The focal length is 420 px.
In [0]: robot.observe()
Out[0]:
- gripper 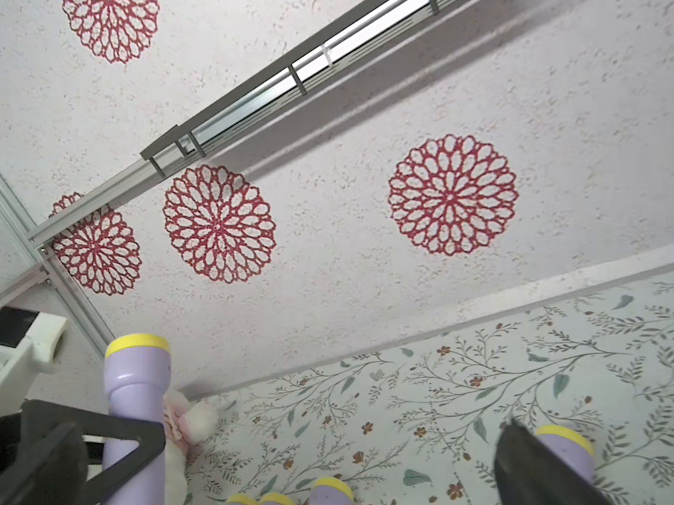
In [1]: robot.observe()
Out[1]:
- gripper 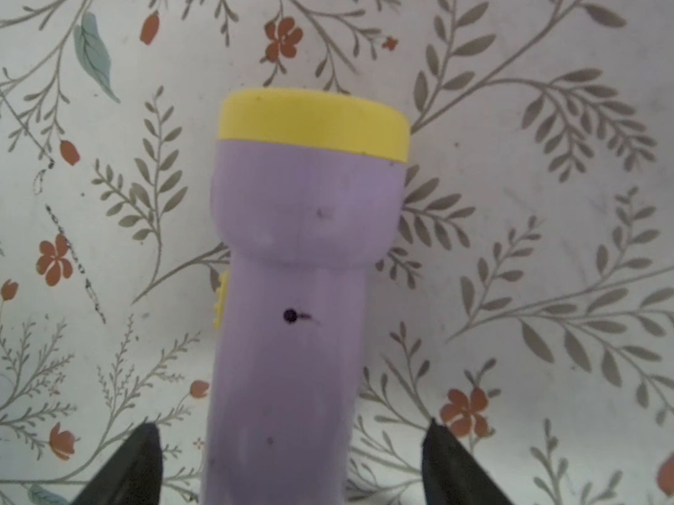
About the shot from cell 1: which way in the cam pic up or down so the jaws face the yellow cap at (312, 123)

up

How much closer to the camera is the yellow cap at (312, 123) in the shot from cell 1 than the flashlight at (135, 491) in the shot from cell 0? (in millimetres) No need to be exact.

147 millimetres

